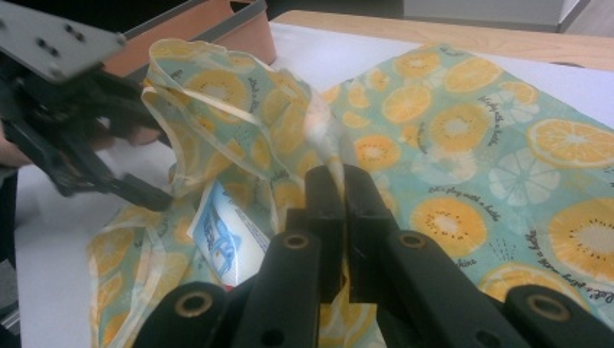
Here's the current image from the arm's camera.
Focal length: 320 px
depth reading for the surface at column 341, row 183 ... 9.5 cm
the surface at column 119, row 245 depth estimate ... 25.5 cm
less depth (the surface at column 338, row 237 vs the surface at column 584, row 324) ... the surface at column 584, row 324
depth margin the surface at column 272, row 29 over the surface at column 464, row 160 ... 30.4 cm
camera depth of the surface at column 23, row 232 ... 32.8 cm
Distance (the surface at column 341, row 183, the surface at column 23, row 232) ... 39.0 cm
